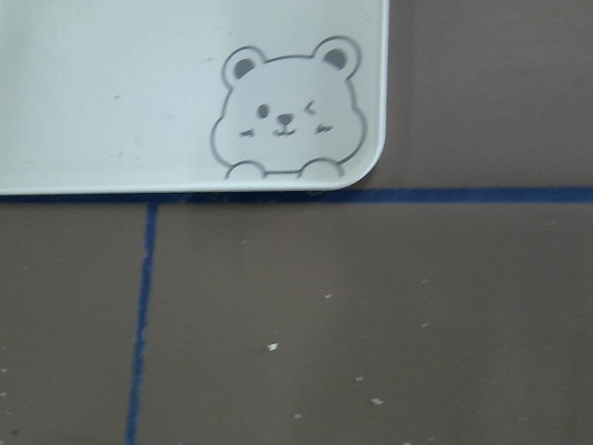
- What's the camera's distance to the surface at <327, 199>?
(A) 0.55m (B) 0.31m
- (B) 0.31m
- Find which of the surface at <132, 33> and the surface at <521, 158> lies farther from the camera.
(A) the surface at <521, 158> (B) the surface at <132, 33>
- (B) the surface at <132, 33>
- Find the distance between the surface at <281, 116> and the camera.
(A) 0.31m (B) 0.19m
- (A) 0.31m
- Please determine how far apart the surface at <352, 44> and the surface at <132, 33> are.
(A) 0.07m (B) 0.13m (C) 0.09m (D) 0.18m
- (D) 0.18m
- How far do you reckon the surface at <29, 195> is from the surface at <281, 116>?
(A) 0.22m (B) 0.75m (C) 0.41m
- (A) 0.22m
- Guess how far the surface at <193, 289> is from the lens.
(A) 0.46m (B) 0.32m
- (B) 0.32m
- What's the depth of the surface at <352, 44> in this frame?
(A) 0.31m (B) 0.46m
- (A) 0.31m
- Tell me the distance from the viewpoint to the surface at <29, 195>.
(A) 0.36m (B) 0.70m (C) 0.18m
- (A) 0.36m
